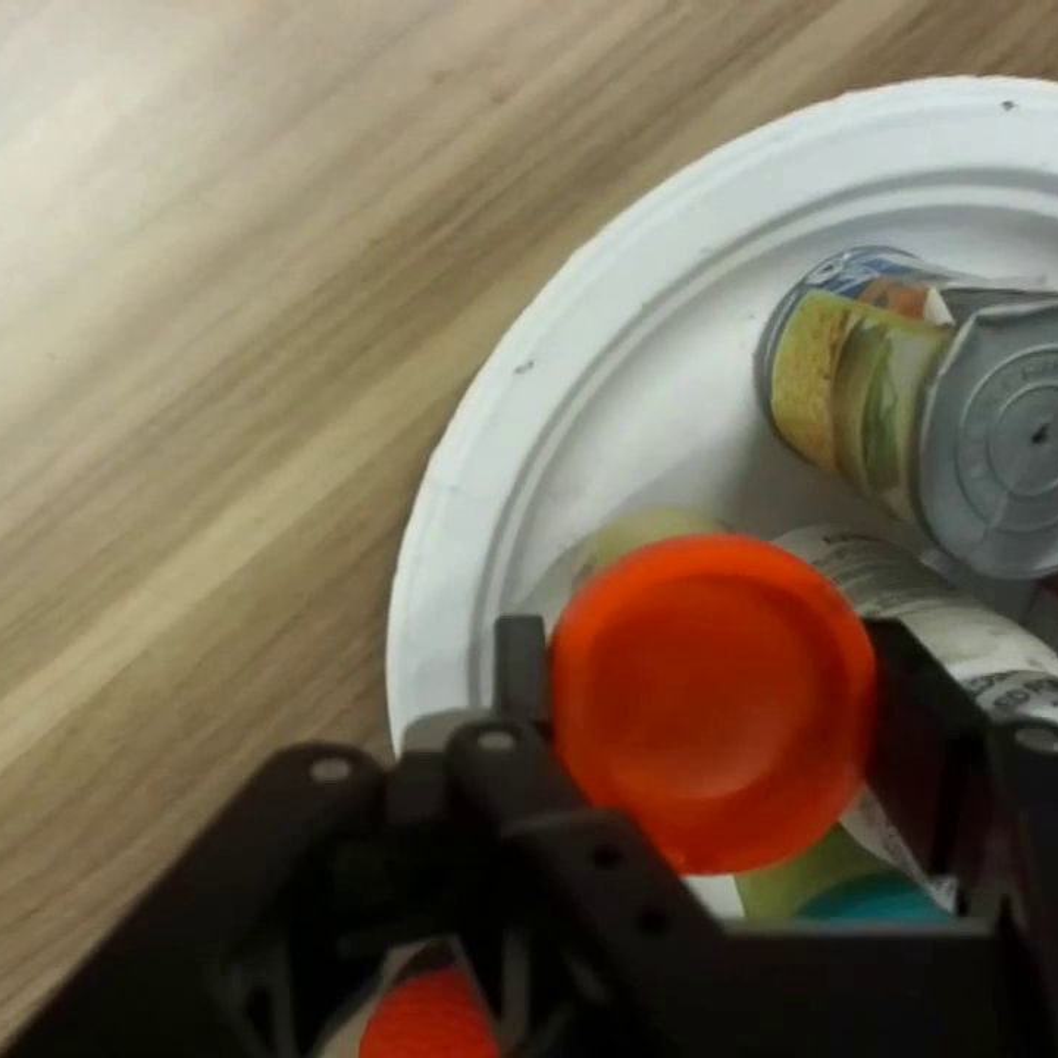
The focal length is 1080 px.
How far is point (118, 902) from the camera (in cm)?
24.3
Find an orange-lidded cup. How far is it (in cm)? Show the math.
Location: (714, 704)
Endpoints: (714, 523), (714, 876)
Apparent size = 876 − 523 = 353 px
Actual size ≈ 5.2 cm
Distance = focal length × actual size / apparent size = 1080 × 5.2 / 353 = 15.9 cm
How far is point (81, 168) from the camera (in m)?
0.196
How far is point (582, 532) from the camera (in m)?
0.223
